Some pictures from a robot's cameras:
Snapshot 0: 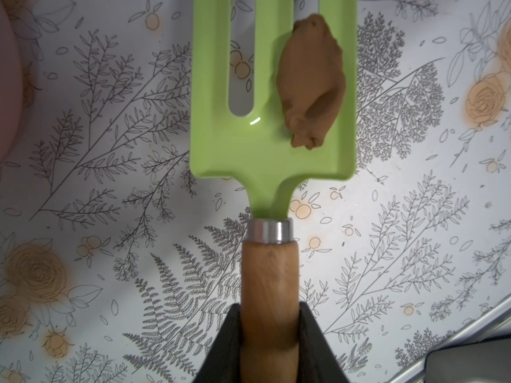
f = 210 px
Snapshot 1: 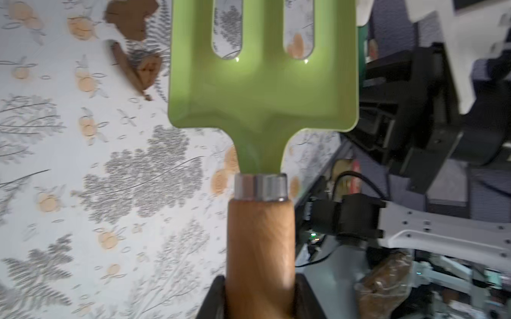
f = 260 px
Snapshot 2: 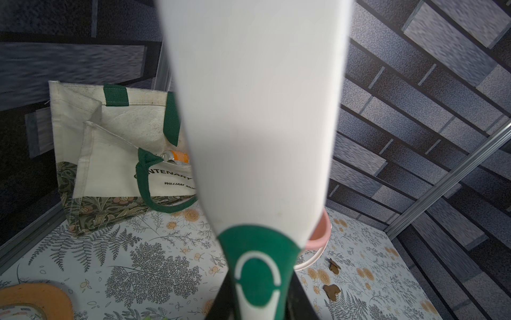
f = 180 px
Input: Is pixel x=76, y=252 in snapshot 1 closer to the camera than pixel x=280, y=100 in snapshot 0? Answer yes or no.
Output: No
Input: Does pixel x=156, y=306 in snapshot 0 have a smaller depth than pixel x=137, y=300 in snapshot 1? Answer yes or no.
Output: Yes
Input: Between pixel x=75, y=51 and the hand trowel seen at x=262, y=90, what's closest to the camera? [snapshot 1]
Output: hand trowel seen at x=262, y=90
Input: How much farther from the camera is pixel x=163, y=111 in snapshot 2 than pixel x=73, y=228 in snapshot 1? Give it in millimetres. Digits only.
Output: 206
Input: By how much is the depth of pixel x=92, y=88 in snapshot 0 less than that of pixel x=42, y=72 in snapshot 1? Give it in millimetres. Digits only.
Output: 53
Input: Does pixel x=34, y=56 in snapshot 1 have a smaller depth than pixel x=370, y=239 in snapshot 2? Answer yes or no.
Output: Yes
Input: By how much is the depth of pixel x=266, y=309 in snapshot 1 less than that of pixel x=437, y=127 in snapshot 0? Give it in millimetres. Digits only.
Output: 64
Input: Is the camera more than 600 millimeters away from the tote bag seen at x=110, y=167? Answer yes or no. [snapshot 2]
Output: No
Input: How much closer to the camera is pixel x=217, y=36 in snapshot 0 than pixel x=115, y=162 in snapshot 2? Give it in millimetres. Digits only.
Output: 201
